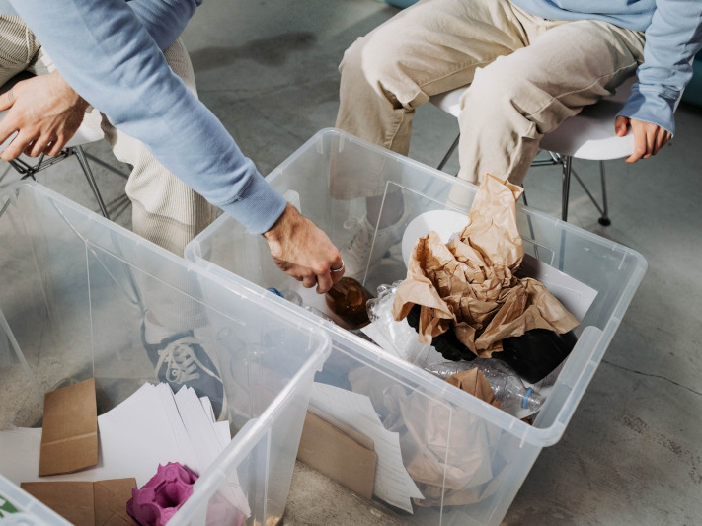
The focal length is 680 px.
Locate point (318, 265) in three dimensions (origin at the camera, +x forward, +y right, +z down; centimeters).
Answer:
(89, -4, 0)

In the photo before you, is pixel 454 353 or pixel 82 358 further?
pixel 82 358

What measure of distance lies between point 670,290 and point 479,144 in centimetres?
66

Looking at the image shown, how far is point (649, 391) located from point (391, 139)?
2.24ft

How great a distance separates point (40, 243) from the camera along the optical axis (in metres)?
1.04

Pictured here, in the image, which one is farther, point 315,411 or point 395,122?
point 395,122

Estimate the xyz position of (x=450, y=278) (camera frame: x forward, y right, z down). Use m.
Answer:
(0.97, 0.14, 0.02)

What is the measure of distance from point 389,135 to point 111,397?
68 cm

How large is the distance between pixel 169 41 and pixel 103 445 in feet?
2.10

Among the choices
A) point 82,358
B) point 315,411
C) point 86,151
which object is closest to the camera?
point 315,411

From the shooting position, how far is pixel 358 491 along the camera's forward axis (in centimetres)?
106

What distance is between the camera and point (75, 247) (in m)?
1.00

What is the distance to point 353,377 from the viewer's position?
0.89 m

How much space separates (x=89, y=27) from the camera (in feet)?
2.33

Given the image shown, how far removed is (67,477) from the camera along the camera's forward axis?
103 centimetres

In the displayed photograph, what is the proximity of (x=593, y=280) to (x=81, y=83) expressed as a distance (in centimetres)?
79

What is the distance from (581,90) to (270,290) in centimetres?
63

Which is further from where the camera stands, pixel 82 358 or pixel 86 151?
pixel 86 151

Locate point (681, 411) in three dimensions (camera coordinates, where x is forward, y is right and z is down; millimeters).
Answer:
(1264, 614, 275)

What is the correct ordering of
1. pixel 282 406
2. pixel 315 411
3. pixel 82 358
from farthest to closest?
pixel 82 358 > pixel 315 411 > pixel 282 406

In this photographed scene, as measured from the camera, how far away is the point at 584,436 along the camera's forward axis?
3.94ft

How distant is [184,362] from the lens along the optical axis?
3.49ft

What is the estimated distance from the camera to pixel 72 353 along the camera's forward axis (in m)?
1.19
